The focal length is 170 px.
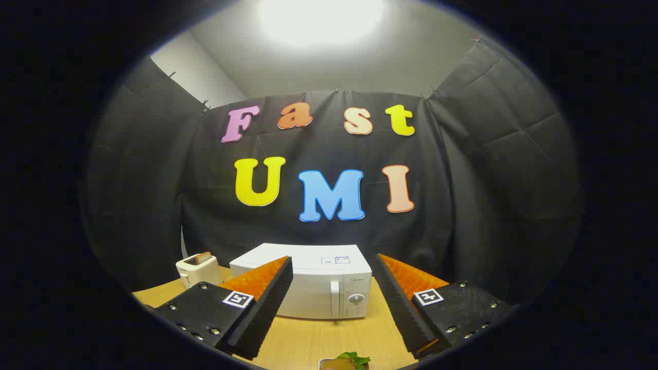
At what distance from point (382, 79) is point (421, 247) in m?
2.521

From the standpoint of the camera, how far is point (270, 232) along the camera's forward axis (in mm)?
840

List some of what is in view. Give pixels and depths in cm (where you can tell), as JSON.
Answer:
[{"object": "food", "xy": [349, 361]}, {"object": "small white toaster", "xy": [198, 268]}, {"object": "round knob", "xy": [355, 298], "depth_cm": 36.6}, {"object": "vertical handle", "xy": [334, 298], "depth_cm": 35.4}, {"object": "wooden table", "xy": [318, 339]}, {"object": "bright light", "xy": [321, 18]}]

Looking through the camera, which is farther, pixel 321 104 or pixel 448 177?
pixel 321 104

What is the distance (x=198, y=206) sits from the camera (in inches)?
32.88

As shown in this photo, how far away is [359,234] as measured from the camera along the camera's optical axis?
2.781 feet

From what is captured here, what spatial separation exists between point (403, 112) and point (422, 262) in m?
1.141

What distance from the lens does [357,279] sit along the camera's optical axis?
1.237 ft

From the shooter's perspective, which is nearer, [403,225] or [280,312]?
[280,312]

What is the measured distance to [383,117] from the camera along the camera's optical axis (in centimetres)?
100.4

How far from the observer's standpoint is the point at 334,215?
2.835ft

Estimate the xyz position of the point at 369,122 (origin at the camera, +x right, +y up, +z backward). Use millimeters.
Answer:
(234, 515, -991)

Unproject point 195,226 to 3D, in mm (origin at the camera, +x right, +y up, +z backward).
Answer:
(-911, -266, -808)

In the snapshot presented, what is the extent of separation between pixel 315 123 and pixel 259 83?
2.241 metres

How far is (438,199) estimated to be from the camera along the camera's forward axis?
0.829m

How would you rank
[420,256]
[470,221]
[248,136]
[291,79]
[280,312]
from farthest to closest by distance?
[291,79] → [248,136] → [420,256] → [470,221] → [280,312]

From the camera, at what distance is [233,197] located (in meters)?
0.869

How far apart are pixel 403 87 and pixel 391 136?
1.863 metres
